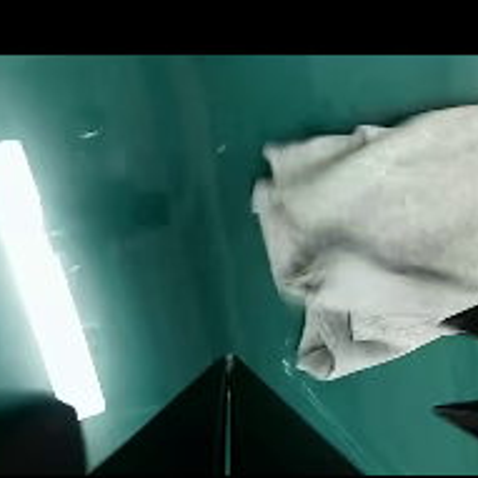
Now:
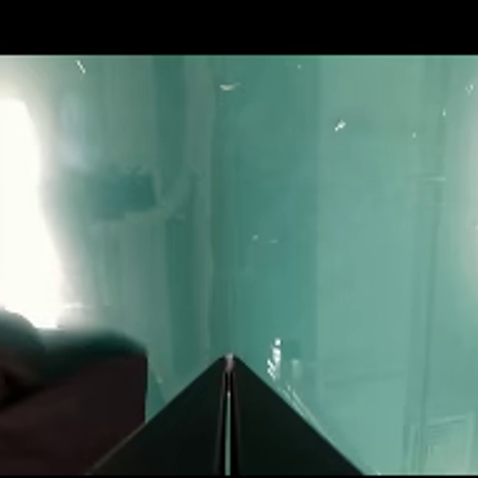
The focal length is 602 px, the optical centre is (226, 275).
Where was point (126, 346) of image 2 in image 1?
[49, 407]
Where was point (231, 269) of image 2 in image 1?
[141, 312]
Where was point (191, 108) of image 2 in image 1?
[63, 160]
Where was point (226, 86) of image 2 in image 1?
[95, 131]
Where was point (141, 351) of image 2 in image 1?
[66, 409]
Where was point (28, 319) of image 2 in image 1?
out of view
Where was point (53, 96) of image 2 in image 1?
out of view
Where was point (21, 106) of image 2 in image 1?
out of view
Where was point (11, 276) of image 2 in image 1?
out of view
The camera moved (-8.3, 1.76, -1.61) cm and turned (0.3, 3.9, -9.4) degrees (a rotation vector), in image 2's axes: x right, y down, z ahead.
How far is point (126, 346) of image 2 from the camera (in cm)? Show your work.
Match in image 1: (49, 407)
Lens distortion: small
With the camera's turn undone = (49, 407) rotated by (-0.3, -3.9, 9.4) degrees = (-17, 379)
Parallax in x = -17 - 126 = -143 px
Pixels from centre = -17 - 226 = -243 px
Depth = (focal length × move right - pixels from centre × move ahead) / parallax = (602 × (-8.3) - (-243) × (-1.61)) / (-143) = (-4996.6 - 391.23) / (-143) = -5387.83 / (-143) = 37.7 cm
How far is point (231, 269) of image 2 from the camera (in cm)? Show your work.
Match in image 1: (141, 312)
Lens distortion: small
With the camera's turn undone = (141, 312) rotated by (-0.3, -3.9, 9.4) degrees = (94, 298)
Parallax in x = 94 - 231 = -137 px
Pixels from centre = 94 - 226 = -132 px
Depth = (focal length × move right - pixels from centre × move ahead) / parallax = (602 × (-8.3) - (-132) × (-1.61)) / (-137) = (-4996.6 - 212.52) / (-137) = -5209.12 / (-137) = 38.0 cm
